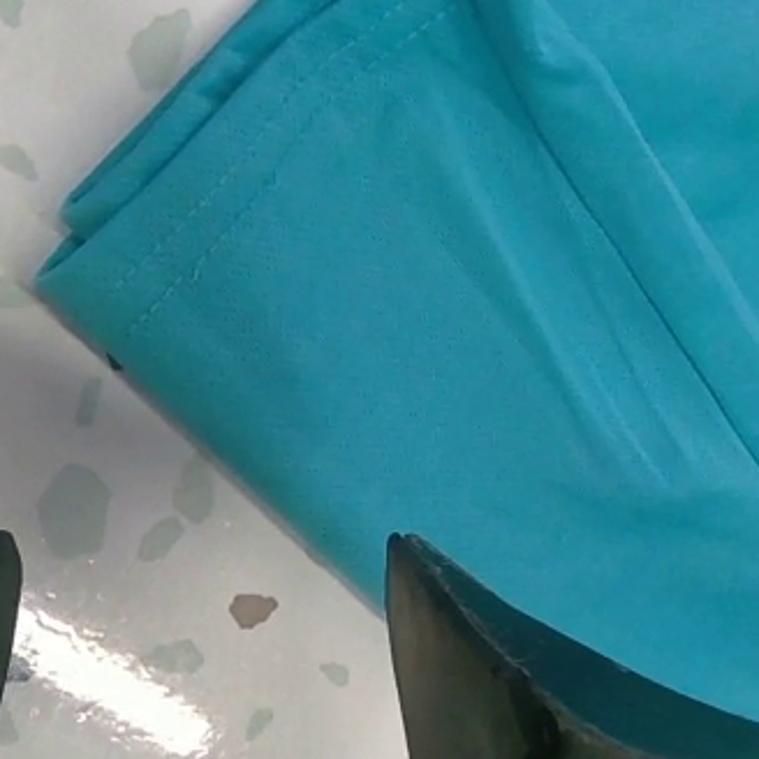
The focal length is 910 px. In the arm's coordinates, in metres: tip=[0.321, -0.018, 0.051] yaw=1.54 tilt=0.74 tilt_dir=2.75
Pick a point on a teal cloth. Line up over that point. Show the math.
Teal cloth: pixel (544, 241)
Going straight down, the gripper lands at: (142, 491)
Gap right in the image ≈ 0.091 m
Gap up in the image ≈ 0.053 m
Image right, in the arm's axes = (cos(yaw), sin(yaw)) = (cos(1.54), sin(1.54)) = (0.031, 1.000)
Image up, in the arm's axes = (-sin(yaw), cos(yaw)) = (-1.000, 0.031)
Move = gap right × image right + gap up × image up = 0.091 × (0.031, 1.000) + 0.053 × (-1.000, 0.031) = (-0.050, 0.093) m
New position = tip + move = (0.321, -0.018) + (-0.050, 0.093) = (0.271, 0.075) m
Length of the move = √((-0.050)² + 0.093²) = 0.106 m
Lined up before moving (within 0.02 m)? 0.106 ≥ 0.02, so no
